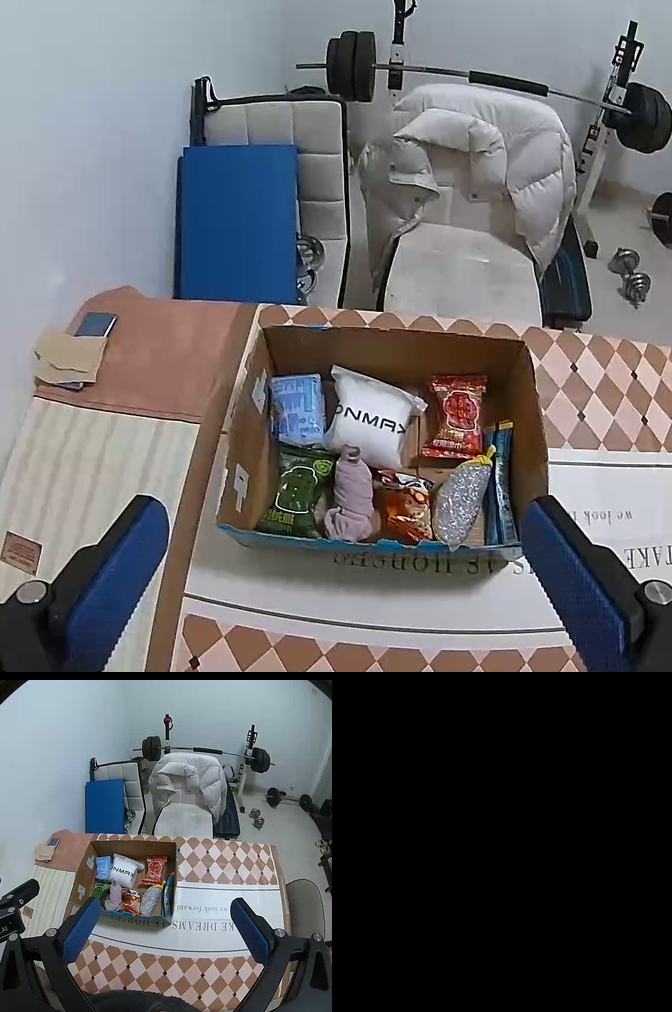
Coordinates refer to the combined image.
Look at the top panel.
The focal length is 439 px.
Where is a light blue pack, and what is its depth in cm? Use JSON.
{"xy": [297, 409], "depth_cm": 54.9}
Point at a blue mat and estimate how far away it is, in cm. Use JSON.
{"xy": [235, 221], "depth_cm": 102.9}
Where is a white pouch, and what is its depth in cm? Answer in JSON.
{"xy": [368, 429], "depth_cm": 52.1}
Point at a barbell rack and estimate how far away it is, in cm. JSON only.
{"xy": [498, 77], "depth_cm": 143.2}
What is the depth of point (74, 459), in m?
0.564
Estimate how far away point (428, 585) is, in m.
0.471
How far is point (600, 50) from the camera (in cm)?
138.8
